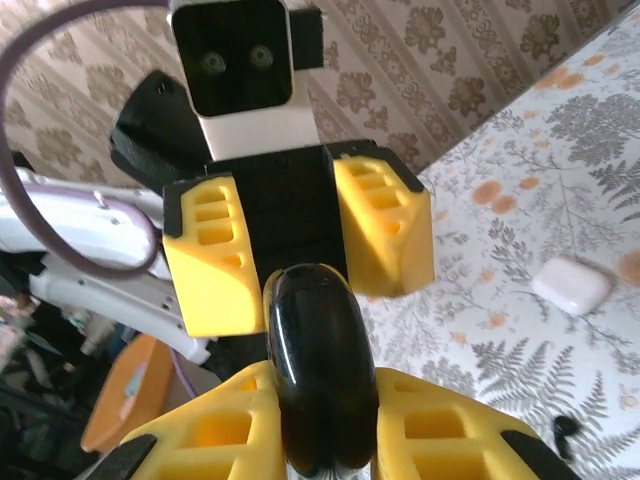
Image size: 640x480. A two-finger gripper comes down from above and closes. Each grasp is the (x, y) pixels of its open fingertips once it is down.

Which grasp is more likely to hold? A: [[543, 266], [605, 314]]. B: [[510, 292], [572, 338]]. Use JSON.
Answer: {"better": "A", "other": "misses"}

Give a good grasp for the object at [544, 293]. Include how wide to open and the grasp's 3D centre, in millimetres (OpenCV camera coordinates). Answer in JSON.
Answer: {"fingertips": [[545, 314], [596, 263]], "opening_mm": 65, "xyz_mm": [228, 45, 355]}

